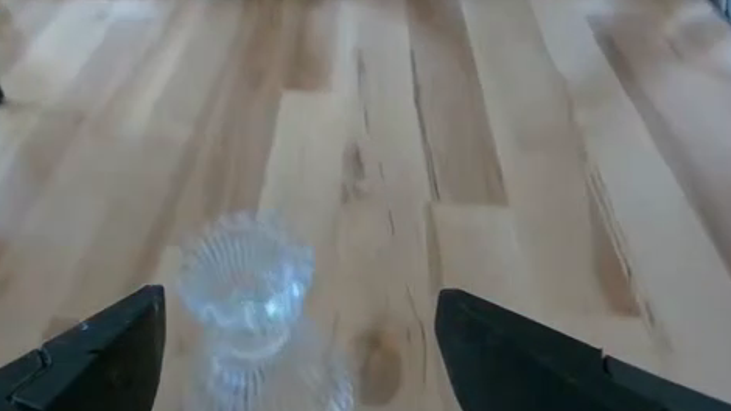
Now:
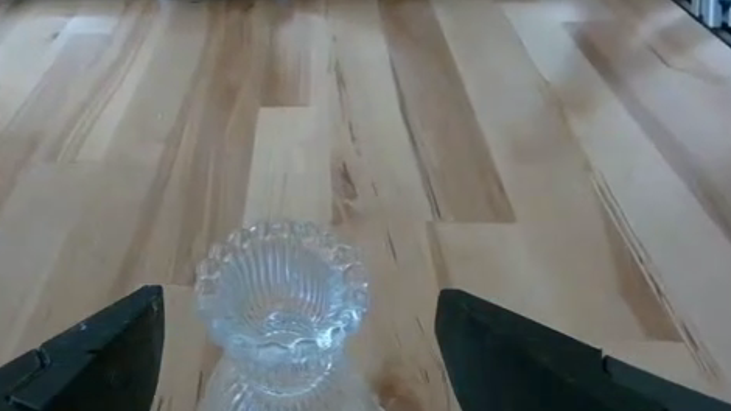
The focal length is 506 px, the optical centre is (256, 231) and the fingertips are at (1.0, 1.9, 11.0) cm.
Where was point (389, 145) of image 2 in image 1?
[399, 131]
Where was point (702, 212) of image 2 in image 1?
[684, 201]
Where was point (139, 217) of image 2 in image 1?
[169, 187]
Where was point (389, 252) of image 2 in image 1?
[389, 230]
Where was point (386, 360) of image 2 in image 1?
[376, 319]
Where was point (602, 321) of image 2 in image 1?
[573, 298]
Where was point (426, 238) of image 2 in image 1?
[424, 218]
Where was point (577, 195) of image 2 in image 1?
[571, 182]
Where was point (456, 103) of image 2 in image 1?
[468, 91]
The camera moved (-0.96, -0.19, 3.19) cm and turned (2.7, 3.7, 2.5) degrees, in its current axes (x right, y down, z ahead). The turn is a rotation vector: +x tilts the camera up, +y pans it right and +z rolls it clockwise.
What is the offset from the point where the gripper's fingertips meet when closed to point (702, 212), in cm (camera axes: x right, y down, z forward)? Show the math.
Match in image 1: (684, 201)
Lens distortion: small
Without the rotation = (684, 201) rotated by (-2.7, -3.7, -2.5) degrees = (629, 209)
Shift in x = 629 - 702 = -73 px
Pixels from centre = 629 - 256 = 373 px
Depth = (focal length × move right - pixels from centre × move ahead) / shift = (506 × (-0.96) - 373 × 3.19) / (-73) = (-485.76 - 1189.87) / (-73) = -1675.63 / (-73) = 23.0 cm
Right of the camera ≈ 20.6 cm
Down from the camera ≈ -0.9 cm
From the fingertips = (right, down, depth) - fingertips = (20.6, -0.9, 23.0) - (1.0, 1.9, 11.0) = (19.6, -2.8, 12.0) cm
Between the fingers? no
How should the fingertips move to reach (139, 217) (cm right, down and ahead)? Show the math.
Match in image 1: (169, 187)
Lens distortion: small
Without the rotation = (169, 187) rotated by (-2.7, -3.7, -2.5) degrees = (134, 215)
Shift in x = 134 - 139 = -5 px, too small to triangulate
Depth by eye ≈ 26.0 cm
Right of the camera = (x - centre x) × depth / focal length = (139 - 256) × 26.0 / 506 = -6.0 cm
Down from the camera = (y - centre y) × depth / focal length = (217 - 231) × 26.0 / 506 = -0.7 cm
From the fingertips = (right, down, depth) - fingertips = (-6.0, -0.7, 26.0) - (1.0, 1.9, 11.0) = (-7.0, -2.6, 15.0) cm
Between the fingers? no
